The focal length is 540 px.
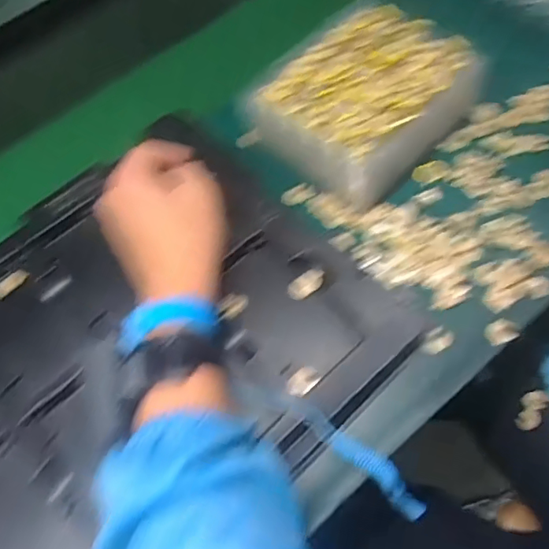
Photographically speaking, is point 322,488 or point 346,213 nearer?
point 322,488

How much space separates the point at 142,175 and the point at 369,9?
0.284 meters

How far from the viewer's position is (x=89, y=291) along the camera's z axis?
0.449 meters

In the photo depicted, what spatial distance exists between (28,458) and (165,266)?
0.171 metres

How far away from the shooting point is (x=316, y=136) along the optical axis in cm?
45.3

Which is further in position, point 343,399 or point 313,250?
point 313,250

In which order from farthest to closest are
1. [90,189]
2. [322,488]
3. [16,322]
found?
[90,189]
[16,322]
[322,488]

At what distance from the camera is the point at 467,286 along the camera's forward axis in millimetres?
429

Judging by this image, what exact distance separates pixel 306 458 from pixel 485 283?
0.648 feet

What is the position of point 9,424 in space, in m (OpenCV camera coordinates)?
(-0.202, 0.114, 0.401)

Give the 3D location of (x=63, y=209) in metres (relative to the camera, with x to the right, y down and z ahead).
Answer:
(-0.196, -0.059, 0.494)

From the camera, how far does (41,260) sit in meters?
0.475

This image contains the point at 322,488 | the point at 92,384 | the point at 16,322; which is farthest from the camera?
the point at 16,322

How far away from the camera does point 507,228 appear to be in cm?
45.7

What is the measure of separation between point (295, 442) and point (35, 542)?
0.188m

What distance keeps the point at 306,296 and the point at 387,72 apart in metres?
0.207

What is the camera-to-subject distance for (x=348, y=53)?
0.491 m

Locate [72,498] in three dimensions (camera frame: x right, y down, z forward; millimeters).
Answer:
(-141, 157, 370)

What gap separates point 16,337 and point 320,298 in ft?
0.825

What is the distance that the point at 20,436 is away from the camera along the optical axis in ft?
1.298

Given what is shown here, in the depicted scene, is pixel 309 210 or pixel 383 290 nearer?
pixel 383 290

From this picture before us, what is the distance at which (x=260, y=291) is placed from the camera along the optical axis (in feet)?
1.467

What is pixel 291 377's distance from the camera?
1.334ft
